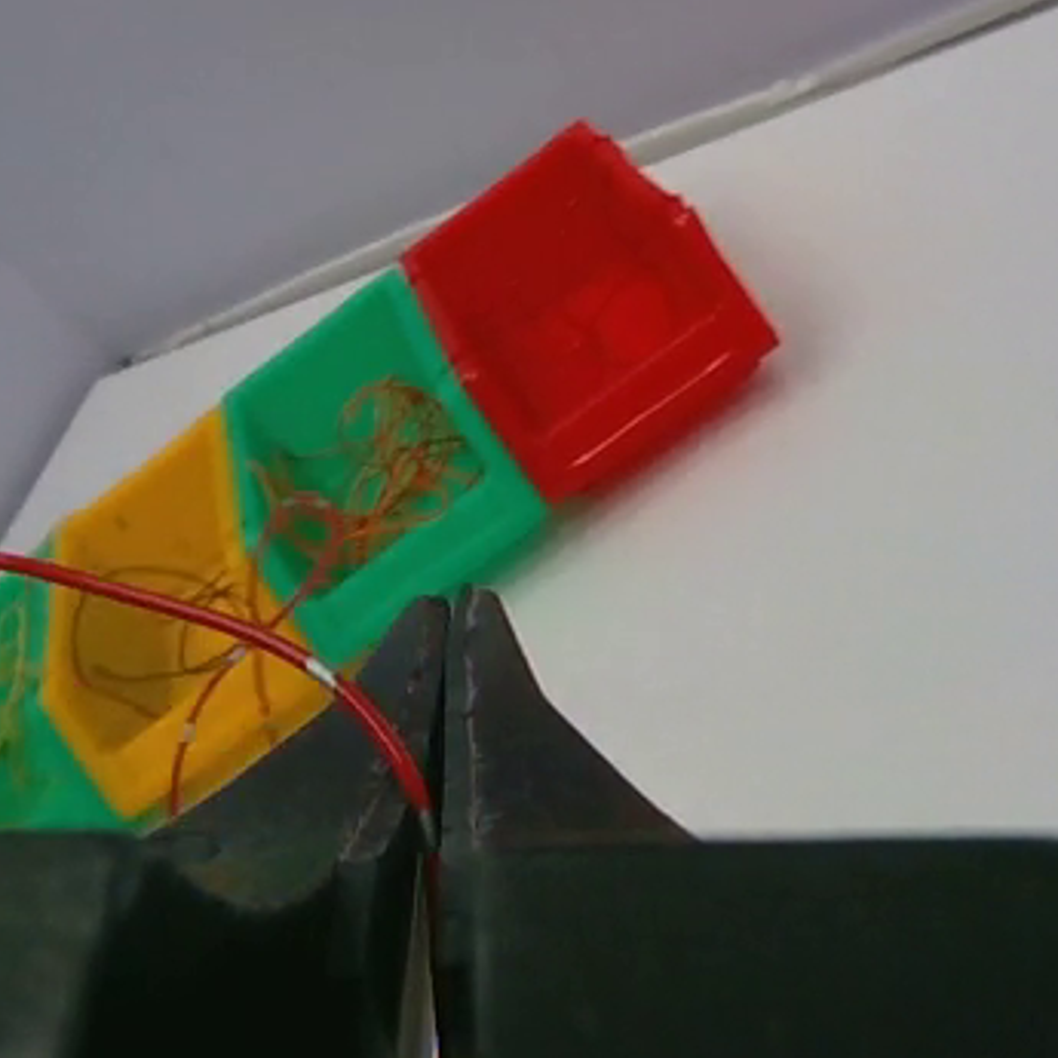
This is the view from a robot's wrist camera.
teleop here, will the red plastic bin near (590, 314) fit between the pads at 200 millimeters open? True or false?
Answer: true
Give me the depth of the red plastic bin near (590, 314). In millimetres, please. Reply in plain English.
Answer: Somewhere near 626 millimeters.
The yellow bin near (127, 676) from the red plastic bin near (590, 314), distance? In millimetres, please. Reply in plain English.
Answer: 299 millimeters or so.
